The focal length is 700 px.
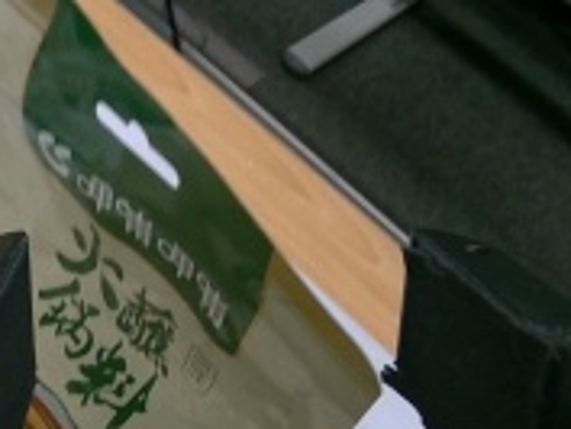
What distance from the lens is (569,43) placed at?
1.967m

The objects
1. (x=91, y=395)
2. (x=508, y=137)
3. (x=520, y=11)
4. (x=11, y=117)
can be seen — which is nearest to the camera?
(x=11, y=117)

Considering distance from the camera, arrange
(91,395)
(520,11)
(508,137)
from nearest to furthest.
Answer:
(91,395) < (508,137) < (520,11)

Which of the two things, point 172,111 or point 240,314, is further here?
point 172,111

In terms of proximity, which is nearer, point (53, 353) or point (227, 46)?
point (53, 353)

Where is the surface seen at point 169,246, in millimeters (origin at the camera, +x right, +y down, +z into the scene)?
(-25, 7, 145)

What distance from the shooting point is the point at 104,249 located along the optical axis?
0.542 feet

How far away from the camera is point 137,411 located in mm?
181

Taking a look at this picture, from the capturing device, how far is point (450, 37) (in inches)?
69.37

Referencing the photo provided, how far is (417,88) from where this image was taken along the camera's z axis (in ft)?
5.280

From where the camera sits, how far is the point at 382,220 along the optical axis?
1.361 m

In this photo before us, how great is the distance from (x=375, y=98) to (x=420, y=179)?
0.204 meters

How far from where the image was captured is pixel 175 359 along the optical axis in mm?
167

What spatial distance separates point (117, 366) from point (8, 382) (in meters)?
0.103

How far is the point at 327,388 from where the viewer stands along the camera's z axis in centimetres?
12.9

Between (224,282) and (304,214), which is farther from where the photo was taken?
(304,214)

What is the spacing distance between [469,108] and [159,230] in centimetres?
157.4

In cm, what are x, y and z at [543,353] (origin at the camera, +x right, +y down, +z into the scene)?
(2.5, 1.4, 7.5)

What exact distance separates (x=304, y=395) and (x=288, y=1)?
155.2cm

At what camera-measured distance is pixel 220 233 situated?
0.435ft

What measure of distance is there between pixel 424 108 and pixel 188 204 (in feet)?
4.910

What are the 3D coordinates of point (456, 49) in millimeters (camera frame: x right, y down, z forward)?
(387, -383, 1746)

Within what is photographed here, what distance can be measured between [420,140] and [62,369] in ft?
4.559
